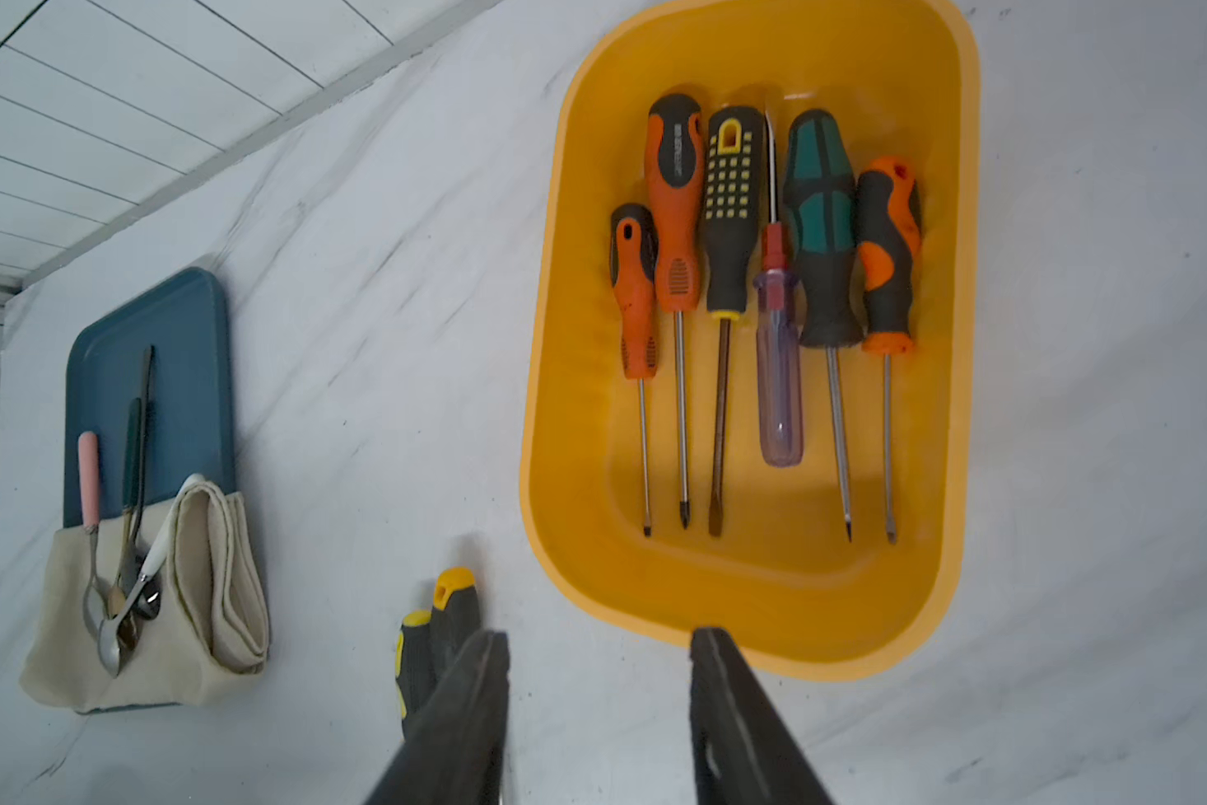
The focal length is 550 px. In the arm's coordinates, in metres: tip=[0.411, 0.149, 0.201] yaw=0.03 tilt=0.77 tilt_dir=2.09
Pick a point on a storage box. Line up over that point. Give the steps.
Storage box: at (770, 585)
Where the gripper would land: (762, 537)
Gap right in the image ~ 0.003 m
Gap up in the image ~ -0.019 m
Image right, in the arm's axes = (cos(yaw), sin(yaw)) = (cos(0.03), sin(0.03)) = (1.000, 0.030)
Image up, in the arm's axes = (-sin(yaw), cos(yaw)) = (-0.030, 1.000)
Move = gap right * image right + gap up * image up = 0.003 * (1.000, 0.030) + (-0.019) * (-0.030, 1.000) = (0.004, -0.019) m
Target = tip + move = (0.411, 0.149) + (0.004, -0.019) = (0.415, 0.130) m
Distance to move = sqrt(0.004**2 + (-0.019)**2) = 0.019 m
Already lined up (within 0.02 m)? 0.019 < 0.02, so yes
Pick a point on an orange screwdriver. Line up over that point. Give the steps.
Orange screwdriver: at (673, 190)
Where the gripper would land: (762, 537)
Gap right in the image ~ -0.029 m
Gap up in the image ~ 0.151 m
Image right, in the arm's axes = (cos(yaw), sin(yaw)) = (cos(0.03), sin(0.03)) = (1.000, 0.030)
Image up, in the arm's axes = (-sin(yaw), cos(yaw)) = (-0.030, 1.000)
Move = gap right * image right + gap up * image up = -0.029 * (1.000, 0.030) + 0.151 * (-0.030, 1.000) = (-0.034, 0.150) m
Target = tip + move = (0.411, 0.149) + (-0.034, 0.150) = (0.377, 0.299) m
Distance to move = sqrt((-0.034)**2 + 0.150**2) = 0.154 m
Already lined up (within 0.02 m)? 0.154 >= 0.02, so no
